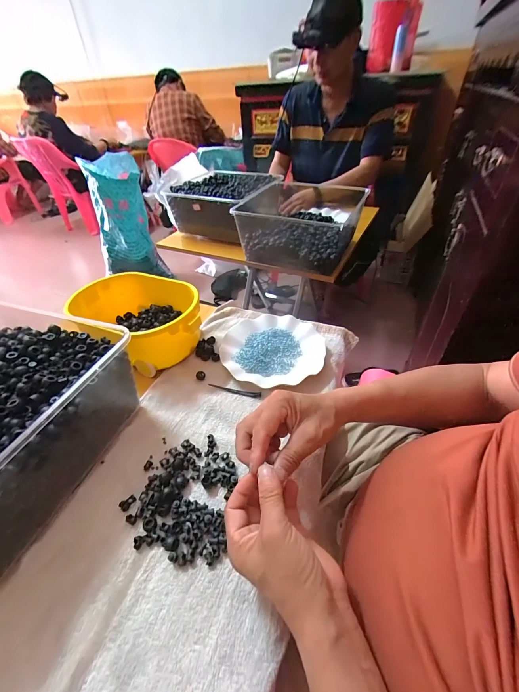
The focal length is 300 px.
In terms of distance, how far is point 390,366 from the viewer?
1.679 metres

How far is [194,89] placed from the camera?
219.5 cm

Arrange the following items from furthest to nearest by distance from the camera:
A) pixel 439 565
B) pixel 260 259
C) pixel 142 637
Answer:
pixel 260 259
pixel 142 637
pixel 439 565

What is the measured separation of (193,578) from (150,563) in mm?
51

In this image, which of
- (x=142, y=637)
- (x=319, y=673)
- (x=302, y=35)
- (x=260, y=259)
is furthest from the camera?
(x=302, y=35)

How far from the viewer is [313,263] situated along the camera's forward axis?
30.82 inches

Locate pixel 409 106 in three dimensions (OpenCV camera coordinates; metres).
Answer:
(0.718, -1.146, 1.436)

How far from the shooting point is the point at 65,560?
0.333 meters

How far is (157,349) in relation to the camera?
0.486m

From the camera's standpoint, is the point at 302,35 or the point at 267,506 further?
the point at 302,35

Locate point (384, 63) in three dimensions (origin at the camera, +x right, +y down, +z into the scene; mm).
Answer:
(660, -1489, 1584)

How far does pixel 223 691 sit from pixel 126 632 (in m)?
0.102

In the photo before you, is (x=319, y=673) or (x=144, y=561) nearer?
(x=319, y=673)

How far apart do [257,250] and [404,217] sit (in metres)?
1.138

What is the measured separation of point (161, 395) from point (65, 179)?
2569 millimetres

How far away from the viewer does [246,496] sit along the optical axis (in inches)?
12.11

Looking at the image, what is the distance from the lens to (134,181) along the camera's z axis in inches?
56.53

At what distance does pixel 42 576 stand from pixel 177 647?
0.551 ft

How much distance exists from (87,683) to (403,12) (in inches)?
99.21

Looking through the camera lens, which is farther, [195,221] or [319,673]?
[195,221]

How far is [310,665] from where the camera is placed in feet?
0.701

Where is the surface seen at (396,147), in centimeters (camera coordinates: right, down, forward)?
(66.1, -95.9, 145.3)

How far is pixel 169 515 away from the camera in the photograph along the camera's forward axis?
1.157 ft
